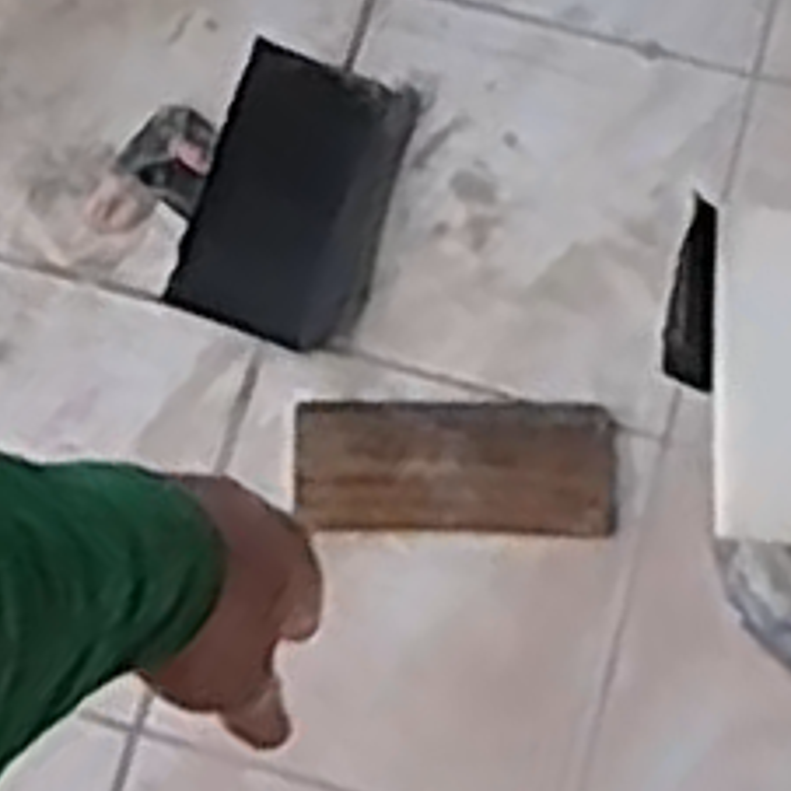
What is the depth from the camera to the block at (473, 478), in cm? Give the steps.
Edges: (291, 464), (617, 470)
True span across the view ≈ 24.3 cm
Span in the image = √((617 − 291)² + (470 − 464)²) = 326 px
Focal length ≈ 2110 px
Depth = focal length × true span / span in the image = 2110 × 24.3 / 326 = 157.3 cm
